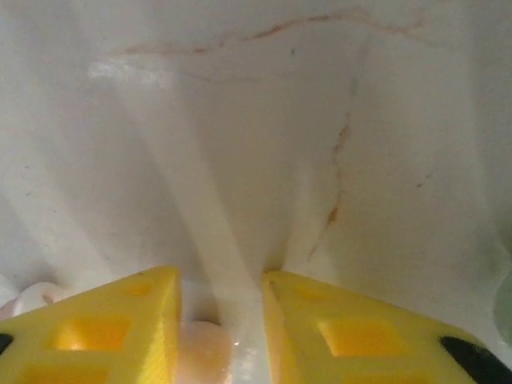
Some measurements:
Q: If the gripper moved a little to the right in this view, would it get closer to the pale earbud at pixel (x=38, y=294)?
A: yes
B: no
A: B
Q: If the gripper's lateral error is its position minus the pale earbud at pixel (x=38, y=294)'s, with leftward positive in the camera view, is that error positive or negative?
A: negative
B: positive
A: A
